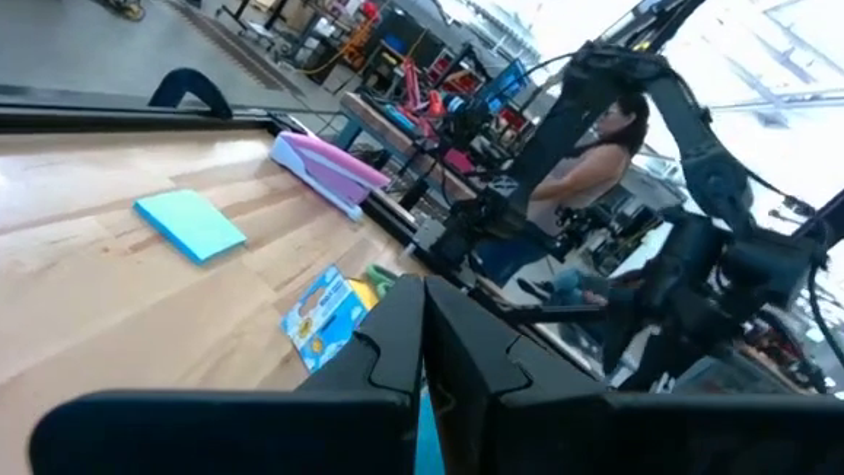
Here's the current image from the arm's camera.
Q1. from the fingertips, is the blue package under 10 cm away
Answer yes or no.
A1. No

